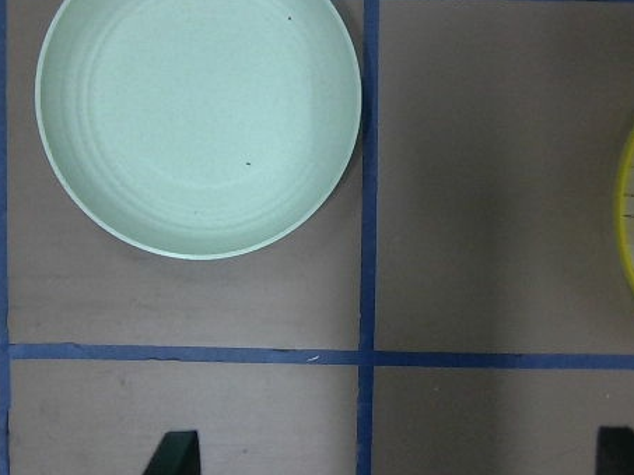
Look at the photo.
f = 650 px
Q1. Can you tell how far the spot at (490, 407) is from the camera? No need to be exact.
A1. Roughly 427 mm.

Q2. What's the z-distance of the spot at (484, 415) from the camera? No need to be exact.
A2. The spot at (484, 415) sits about 428 mm away.

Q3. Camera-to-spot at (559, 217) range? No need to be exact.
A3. The spot at (559, 217) sits about 414 mm away.

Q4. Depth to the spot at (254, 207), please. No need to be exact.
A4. About 420 mm from the camera.

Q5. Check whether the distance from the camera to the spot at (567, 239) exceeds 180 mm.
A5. yes

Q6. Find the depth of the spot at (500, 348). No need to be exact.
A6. Roughly 423 mm.

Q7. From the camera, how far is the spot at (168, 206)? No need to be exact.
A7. The spot at (168, 206) sits about 423 mm away.

